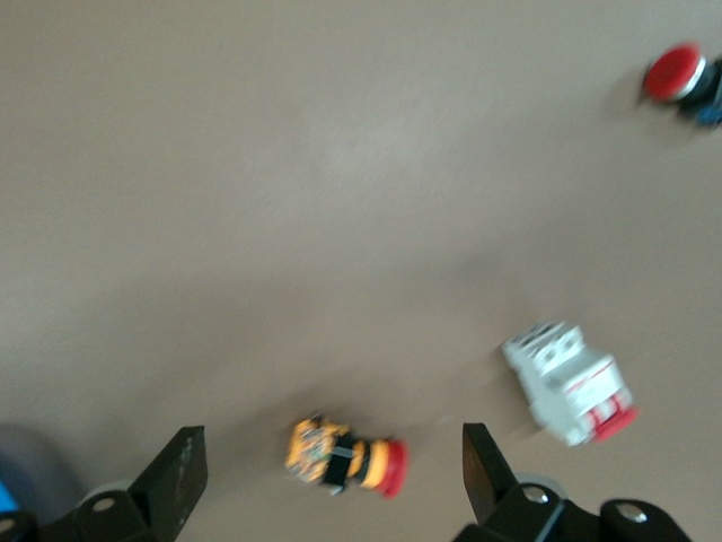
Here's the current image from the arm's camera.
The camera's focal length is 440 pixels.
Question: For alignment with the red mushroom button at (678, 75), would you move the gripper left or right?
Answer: right

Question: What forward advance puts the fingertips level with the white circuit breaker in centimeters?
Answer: 11.1 centimetres

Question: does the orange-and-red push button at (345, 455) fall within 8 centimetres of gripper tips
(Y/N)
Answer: N

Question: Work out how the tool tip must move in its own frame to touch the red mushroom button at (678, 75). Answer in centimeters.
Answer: right 24.2 centimetres, then up 18.5 centimetres, then forward 17.2 centimetres

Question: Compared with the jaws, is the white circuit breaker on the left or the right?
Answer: right

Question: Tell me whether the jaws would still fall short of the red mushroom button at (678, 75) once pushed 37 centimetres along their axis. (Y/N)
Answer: N

